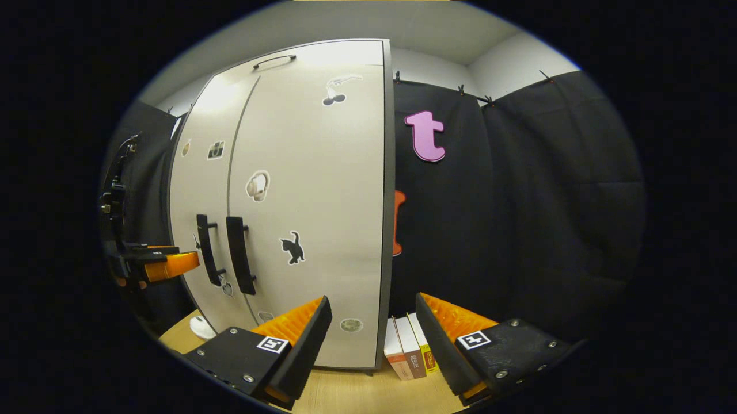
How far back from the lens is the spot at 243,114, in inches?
8.5
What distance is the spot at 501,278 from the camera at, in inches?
27.1
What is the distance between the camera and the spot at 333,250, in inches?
10.0
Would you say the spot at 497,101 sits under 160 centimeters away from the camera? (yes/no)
Yes
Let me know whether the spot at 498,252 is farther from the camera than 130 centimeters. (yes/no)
No
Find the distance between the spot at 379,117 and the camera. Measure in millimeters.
242
